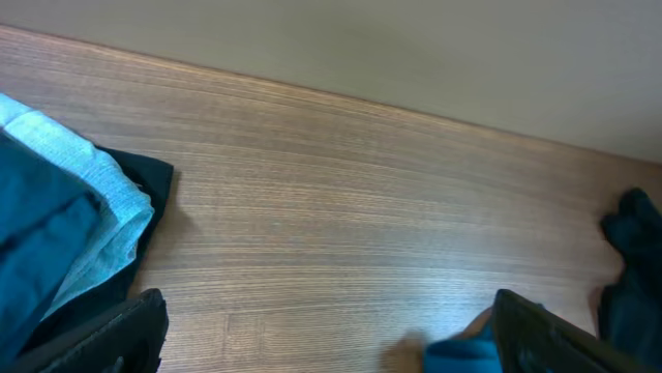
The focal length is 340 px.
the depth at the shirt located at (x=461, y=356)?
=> roughly 39.2 cm
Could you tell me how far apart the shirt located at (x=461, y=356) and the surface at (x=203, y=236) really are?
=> roughly 32.6 cm
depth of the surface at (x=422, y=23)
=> roughly 34.4 cm
